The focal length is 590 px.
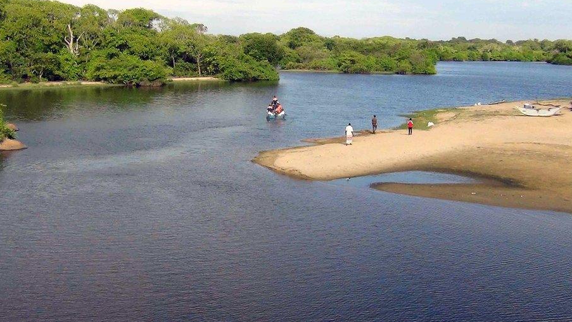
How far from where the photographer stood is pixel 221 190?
1004 inches

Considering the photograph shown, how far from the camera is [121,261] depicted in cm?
1777

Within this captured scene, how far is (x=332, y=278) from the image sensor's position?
662 inches

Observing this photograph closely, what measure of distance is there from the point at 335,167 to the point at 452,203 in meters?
6.88

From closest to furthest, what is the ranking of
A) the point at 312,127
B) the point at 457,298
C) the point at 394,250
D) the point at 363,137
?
the point at 457,298 < the point at 394,250 < the point at 363,137 < the point at 312,127

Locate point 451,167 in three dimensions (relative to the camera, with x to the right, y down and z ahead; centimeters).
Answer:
(818, 33, 2920)

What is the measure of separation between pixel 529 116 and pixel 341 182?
2370cm

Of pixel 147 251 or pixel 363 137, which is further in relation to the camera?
pixel 363 137

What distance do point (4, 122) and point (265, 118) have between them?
68.6 feet

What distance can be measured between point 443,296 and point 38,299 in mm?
10716

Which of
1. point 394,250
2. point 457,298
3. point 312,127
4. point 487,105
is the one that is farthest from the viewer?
point 487,105

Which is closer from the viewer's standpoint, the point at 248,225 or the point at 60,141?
the point at 248,225

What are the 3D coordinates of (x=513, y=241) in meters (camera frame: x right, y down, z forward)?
(7.60, 2.68, 19.77)

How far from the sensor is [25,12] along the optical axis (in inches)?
2916

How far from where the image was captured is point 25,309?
14.9 m

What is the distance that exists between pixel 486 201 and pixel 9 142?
26.5 metres

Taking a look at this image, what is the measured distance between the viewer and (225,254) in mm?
18382

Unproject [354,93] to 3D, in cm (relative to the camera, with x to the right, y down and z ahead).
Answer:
(864, -853, 7444)

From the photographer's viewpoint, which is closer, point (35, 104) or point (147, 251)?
point (147, 251)

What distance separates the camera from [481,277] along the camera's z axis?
16976mm

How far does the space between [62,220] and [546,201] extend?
18693 millimetres

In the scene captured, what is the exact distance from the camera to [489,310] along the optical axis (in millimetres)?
15103

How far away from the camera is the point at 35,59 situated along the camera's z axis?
74099mm
